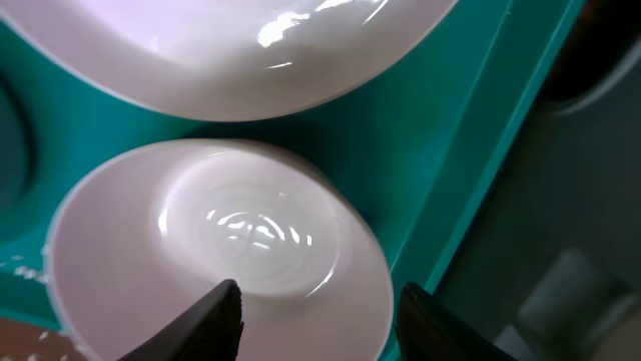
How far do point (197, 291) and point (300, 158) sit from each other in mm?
77

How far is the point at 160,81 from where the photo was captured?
119mm

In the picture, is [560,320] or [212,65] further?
[212,65]

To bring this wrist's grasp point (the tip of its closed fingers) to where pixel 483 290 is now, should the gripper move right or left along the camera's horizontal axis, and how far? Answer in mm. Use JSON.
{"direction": "right", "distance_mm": 61}

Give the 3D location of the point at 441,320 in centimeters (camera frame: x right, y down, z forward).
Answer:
(2.6, 3.0, 6.9)

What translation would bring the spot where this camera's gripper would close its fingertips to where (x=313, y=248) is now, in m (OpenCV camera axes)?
(-0.001, -0.005, 0.044)

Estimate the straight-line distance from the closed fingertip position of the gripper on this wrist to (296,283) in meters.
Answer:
0.054

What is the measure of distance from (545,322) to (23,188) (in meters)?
0.215

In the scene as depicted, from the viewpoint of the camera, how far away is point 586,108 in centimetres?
10.2

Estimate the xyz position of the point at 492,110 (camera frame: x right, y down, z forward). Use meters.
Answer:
(0.064, -0.025, 0.118)

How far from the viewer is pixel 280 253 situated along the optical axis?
0.467ft

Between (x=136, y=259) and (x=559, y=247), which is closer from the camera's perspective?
(x=559, y=247)

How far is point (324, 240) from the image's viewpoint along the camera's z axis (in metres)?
0.137

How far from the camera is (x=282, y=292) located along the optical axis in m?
0.149

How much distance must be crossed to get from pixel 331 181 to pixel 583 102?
0.299 ft

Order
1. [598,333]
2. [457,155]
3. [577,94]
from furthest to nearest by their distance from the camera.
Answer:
[457,155] > [577,94] > [598,333]

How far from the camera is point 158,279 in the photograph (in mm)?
138

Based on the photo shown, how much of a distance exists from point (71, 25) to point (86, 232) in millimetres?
73

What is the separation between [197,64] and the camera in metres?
0.121

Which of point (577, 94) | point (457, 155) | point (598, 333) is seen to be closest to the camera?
point (598, 333)

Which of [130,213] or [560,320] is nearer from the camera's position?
[560,320]

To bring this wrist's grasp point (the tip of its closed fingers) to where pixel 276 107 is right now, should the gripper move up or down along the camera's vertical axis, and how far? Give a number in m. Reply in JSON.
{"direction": "up", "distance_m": 0.060}

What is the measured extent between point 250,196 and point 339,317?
2.37 inches

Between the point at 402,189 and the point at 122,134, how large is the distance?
0.399 feet

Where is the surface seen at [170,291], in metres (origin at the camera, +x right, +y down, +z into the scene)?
(-0.064, 0.049, 0.141)

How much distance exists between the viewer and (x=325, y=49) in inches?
4.59

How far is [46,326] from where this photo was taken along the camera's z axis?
167mm
